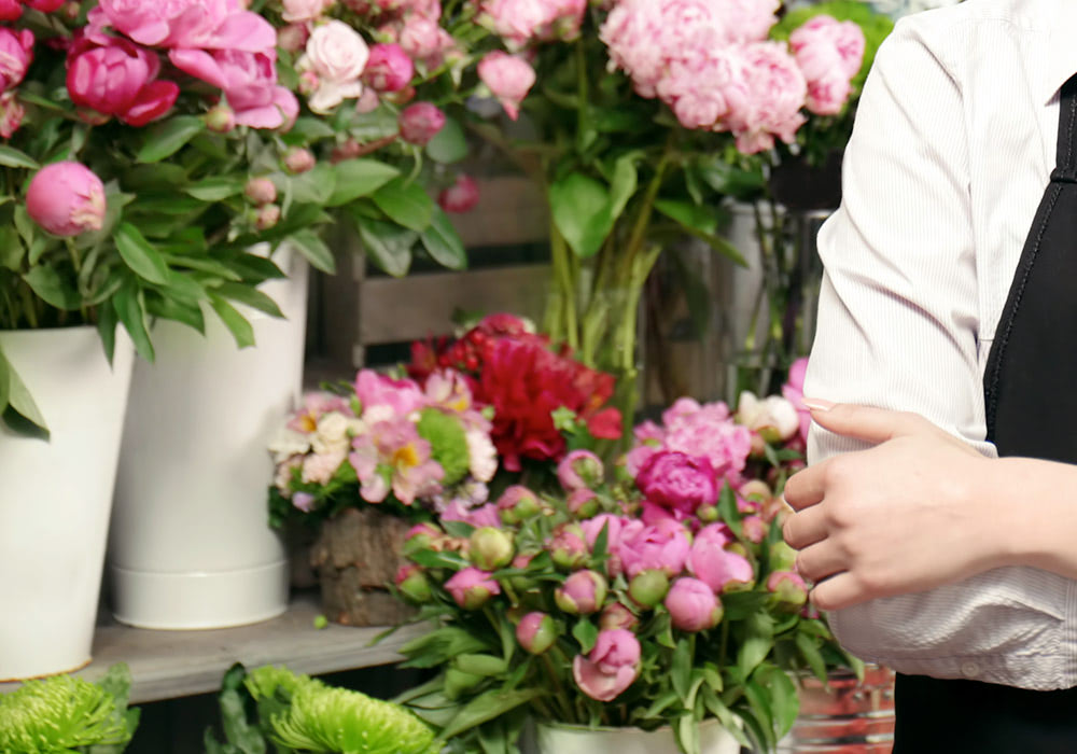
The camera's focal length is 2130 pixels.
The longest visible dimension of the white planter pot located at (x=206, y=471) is 0.39 m.
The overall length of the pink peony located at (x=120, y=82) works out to 0.10 m.
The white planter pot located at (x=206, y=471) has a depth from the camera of 2.15 m.
